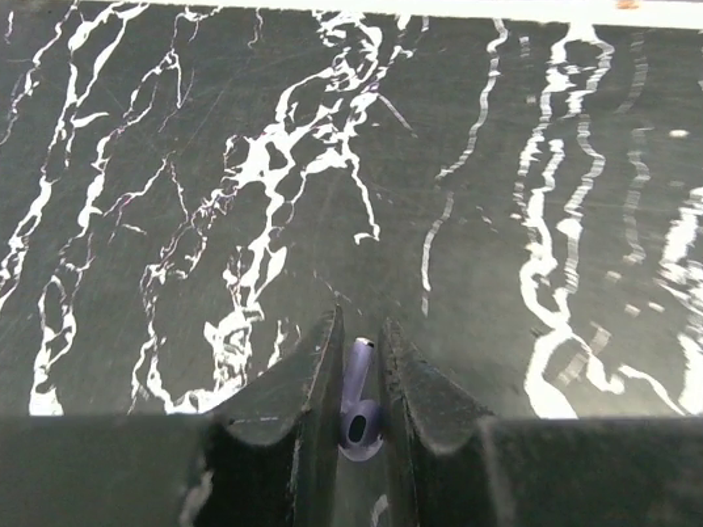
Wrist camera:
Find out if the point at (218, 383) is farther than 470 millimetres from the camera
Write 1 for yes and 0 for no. 0
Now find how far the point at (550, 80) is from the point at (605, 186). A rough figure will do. 57 millimetres
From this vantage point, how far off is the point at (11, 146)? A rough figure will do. 302 millimetres
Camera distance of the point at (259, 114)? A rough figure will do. 261 millimetres
